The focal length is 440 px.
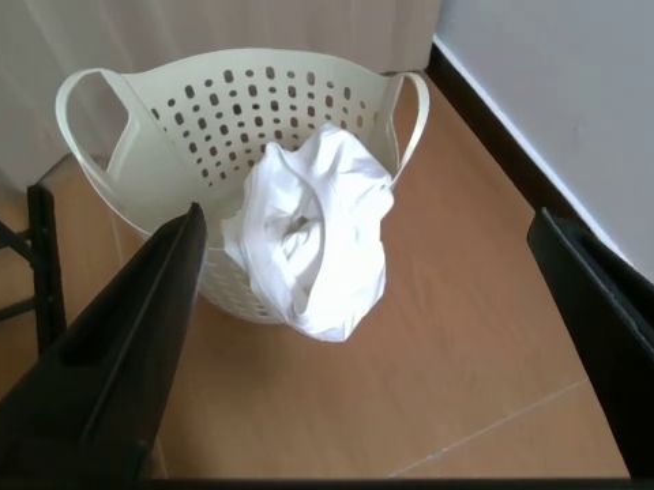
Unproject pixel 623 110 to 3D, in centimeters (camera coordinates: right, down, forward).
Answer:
(45.5, -20.5, 66.5)

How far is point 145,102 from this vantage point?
67.3 cm

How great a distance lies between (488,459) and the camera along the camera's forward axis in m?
0.688

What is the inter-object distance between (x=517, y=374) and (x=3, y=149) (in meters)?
1.044

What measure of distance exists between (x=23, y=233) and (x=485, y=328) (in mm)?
928

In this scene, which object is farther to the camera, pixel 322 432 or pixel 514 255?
pixel 514 255

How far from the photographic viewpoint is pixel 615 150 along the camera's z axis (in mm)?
701

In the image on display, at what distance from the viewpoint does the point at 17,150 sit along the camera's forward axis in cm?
90.0

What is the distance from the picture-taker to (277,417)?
734 mm

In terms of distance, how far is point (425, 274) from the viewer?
2.792 feet

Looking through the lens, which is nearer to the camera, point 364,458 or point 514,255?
point 364,458

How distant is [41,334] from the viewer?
79.8cm

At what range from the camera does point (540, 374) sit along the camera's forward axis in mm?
750

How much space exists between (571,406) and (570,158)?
434mm

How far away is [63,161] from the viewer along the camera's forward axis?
1.005m

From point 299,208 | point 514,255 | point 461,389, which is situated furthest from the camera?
point 514,255

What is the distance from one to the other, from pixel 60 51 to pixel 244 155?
1.144ft

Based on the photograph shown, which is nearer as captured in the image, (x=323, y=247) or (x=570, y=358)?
(x=323, y=247)

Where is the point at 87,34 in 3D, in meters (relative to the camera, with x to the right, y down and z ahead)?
(-0.415, -0.367, 0.783)

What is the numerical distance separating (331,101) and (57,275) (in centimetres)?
62.1

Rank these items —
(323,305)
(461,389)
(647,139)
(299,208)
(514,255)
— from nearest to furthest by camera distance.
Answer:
(323,305) → (299,208) → (647,139) → (461,389) → (514,255)

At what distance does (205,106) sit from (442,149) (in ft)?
1.745

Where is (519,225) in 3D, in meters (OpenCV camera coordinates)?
(0.394, -0.040, 0.892)
